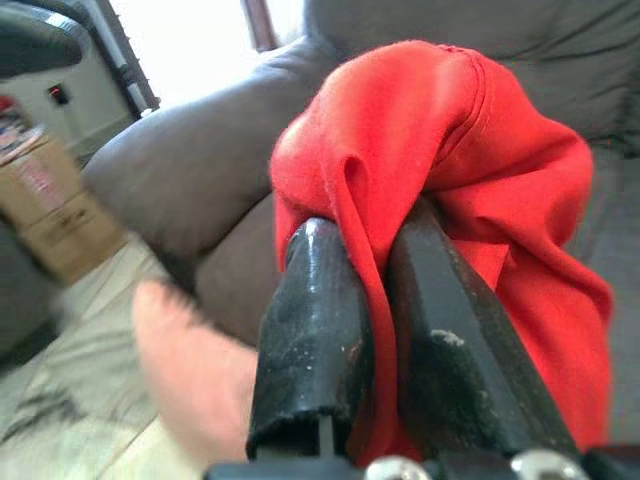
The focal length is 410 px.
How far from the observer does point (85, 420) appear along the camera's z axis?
92.9 cm

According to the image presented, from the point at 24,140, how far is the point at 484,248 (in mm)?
1338

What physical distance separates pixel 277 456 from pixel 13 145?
1337mm

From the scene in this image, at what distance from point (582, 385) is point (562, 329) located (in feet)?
0.04

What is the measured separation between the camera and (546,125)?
0.300ft

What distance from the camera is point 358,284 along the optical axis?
2.38 inches

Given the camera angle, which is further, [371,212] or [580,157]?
[580,157]

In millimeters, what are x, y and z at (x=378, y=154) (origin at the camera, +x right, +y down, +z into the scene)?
(10, -14, 71)

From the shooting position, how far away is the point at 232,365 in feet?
1.93

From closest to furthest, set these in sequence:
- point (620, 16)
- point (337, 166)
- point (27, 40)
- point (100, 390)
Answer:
point (337, 166)
point (27, 40)
point (620, 16)
point (100, 390)

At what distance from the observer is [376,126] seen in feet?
0.24

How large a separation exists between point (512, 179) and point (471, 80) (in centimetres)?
2.6

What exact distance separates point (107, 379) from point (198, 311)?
0.54 metres

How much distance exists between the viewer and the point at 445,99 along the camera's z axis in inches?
3.03

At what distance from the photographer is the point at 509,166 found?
9.1cm

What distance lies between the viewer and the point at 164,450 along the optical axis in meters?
0.83

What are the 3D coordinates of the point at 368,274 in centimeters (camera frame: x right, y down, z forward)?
(0.7, 0.6, 6.2)

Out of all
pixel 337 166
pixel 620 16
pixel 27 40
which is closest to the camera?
pixel 337 166

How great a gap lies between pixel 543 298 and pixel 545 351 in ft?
0.04

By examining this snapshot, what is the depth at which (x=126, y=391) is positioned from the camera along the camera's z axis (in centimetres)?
95.8

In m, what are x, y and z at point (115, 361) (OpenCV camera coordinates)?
(-0.527, 0.330, 1.034)

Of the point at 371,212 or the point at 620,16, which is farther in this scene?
the point at 620,16

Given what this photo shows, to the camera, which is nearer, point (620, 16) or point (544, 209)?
point (544, 209)
